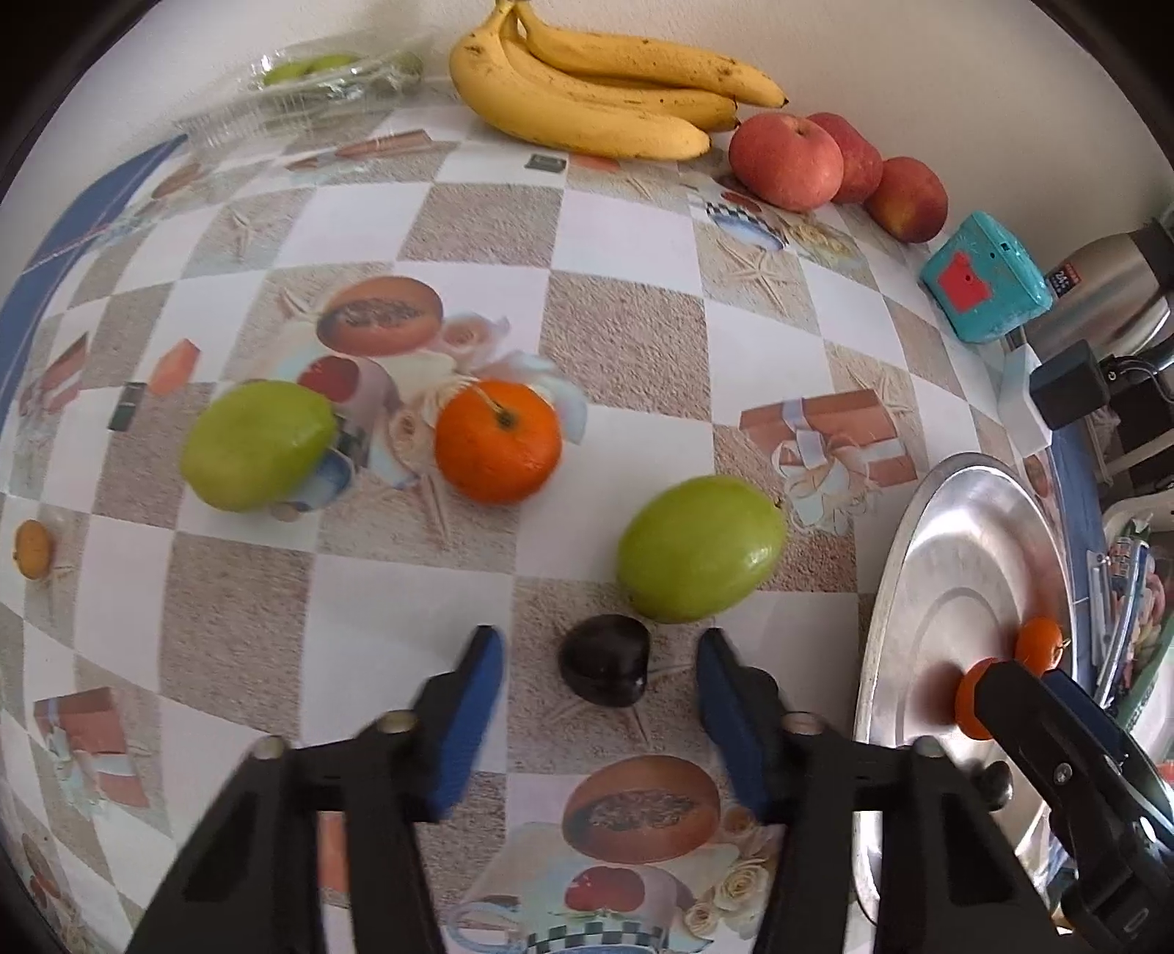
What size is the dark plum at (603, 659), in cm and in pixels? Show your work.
Physical size ≈ 2.5 cm
Edge pixels: (557, 655), (648, 664)
Apparent size = √((648 − 557)² + (664 − 655)²) = 91 px
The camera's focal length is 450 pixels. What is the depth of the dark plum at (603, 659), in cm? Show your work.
Depth = focal length × physical size ÷ apparent size = 450 × 2.5 ÷ 91 = 12.4 cm
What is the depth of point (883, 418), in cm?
18.6
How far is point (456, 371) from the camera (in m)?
0.149
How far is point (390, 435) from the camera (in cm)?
13.9
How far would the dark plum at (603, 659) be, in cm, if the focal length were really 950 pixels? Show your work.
Depth = focal length × physical size ÷ apparent size = 950 × 2.5 ÷ 91 = 26.1 cm
